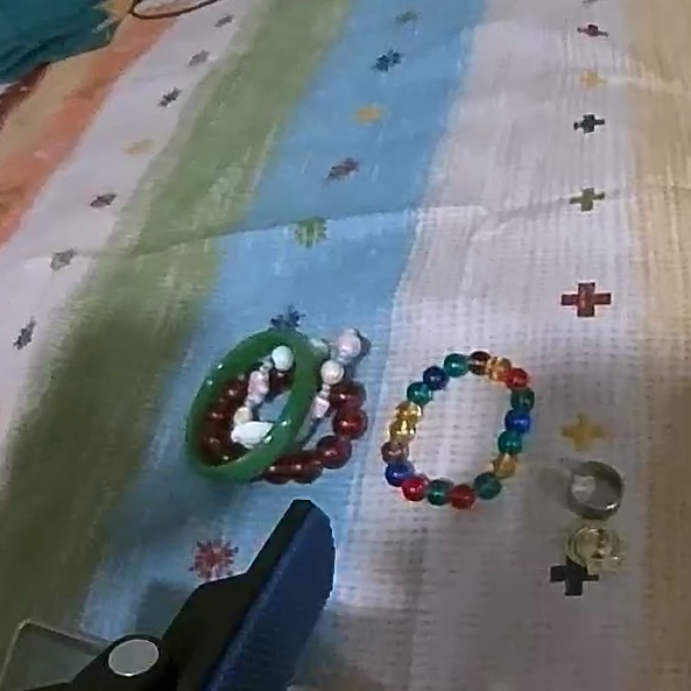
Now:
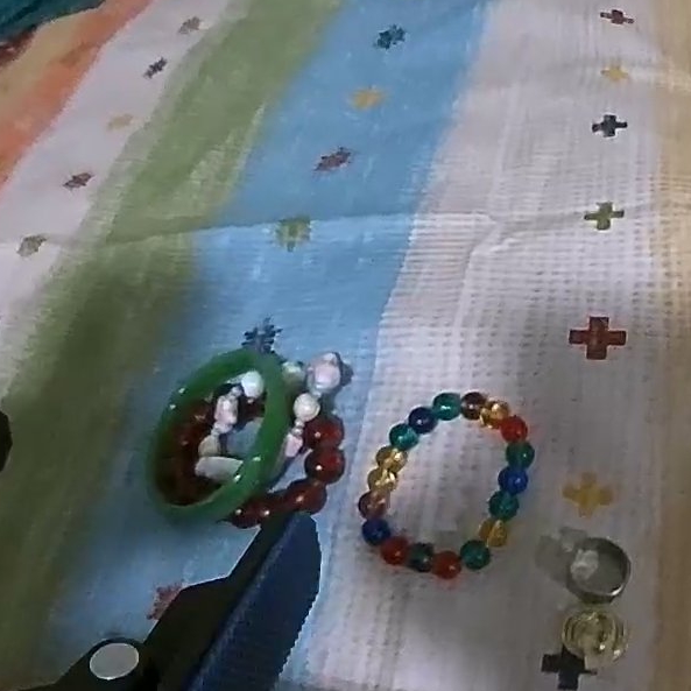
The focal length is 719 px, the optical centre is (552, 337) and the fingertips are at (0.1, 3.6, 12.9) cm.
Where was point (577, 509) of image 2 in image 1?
[574, 446]
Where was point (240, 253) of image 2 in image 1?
[262, 253]
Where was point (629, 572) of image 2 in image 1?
[623, 493]
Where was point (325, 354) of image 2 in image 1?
[345, 329]
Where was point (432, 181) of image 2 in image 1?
[433, 181]
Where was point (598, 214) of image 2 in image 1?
[581, 198]
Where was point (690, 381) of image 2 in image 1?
[668, 334]
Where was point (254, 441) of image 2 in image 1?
[284, 407]
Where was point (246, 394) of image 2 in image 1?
[276, 367]
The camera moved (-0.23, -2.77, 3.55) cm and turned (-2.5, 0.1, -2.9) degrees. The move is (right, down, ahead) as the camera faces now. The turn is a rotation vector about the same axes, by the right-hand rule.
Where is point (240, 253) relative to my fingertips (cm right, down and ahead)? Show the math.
Match in image 1: (262, 253)
Lens distortion: large, but it mostly cancels out here
With the camera's turn undone = (262, 253) rotated by (2.5, -0.1, 2.9) degrees = (264, 206)
Disparity in y = 206 − 253 = -47 px
Pixels from centre = 206 − 337 = -131 px
Depth = (focal length × move down − pixels from centre × move ahead) / disparity = (719 × (-2.77) − (-131) × 3.55) / (-47) = (-1991.63 − (-465.05)) / (-47) = -1526.58 / (-47) = 32.5 cm
Right of the camera ≈ -15.2 cm
Down from the camera ≈ -4.1 cm
Offset = (right, down, depth) − fingertips = (-15.2, -4.1, 32.5) − (0.1, 3.6, 12.9) = (-15.3, -7.7, 19.6) cm
Is that point where the fingertips would close? no
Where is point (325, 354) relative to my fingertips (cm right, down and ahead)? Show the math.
Match in image 1: (345, 329)
Lens distortion: small
With the camera's turn undone = (345, 329) rotated by (2.5, -0.1, 2.9) degrees = (345, 287)
Disparity in y = 287 − 354 = -67 px
Pixels from centre = 287 − 337 = -50 px
Depth = (focal length × move down − pixels from centre × move ahead) / disparity = (719 × (-2.77) − (-50) × 3.55) / (-67) = (-1991.63 − (-177.5)) / (-67) = -1814.13 / (-67) = 27.1 cm
Right of the camera ≈ -8.8 cm
Down from the camera ≈ 0.7 cm
Offset = (right, down, depth) − fingertips = (-8.8, 0.7, 27.1) − (0.1, 3.6, 12.9) = (-8.9, -2.9, 14.2) cm
Is that point where the fingertips would close? no
